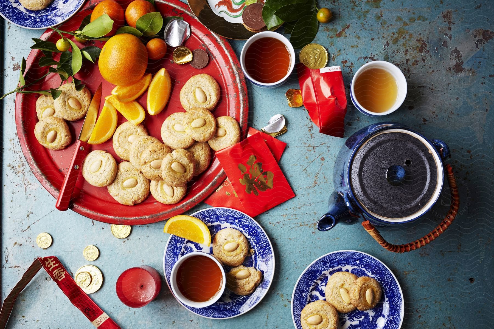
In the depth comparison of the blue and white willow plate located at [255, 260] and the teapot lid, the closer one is the teapot lid.
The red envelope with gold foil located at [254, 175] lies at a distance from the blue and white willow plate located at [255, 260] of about 12.4 centimeters.
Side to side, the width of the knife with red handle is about 1.8 centimeters.
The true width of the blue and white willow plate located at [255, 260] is 15.8 centimeters.
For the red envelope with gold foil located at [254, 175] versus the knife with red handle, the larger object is the knife with red handle.
